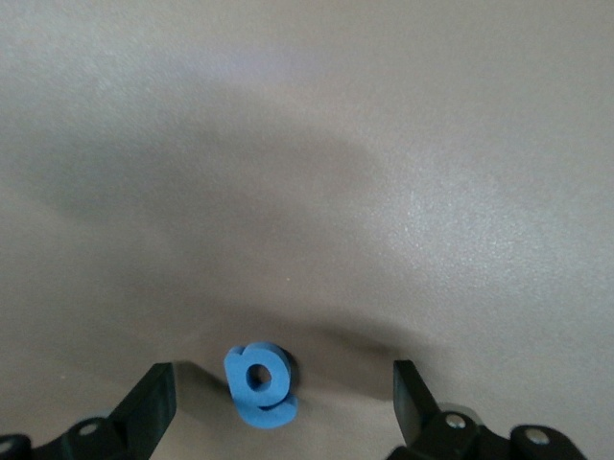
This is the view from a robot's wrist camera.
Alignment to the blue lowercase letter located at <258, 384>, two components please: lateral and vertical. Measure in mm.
left 10 / down 0
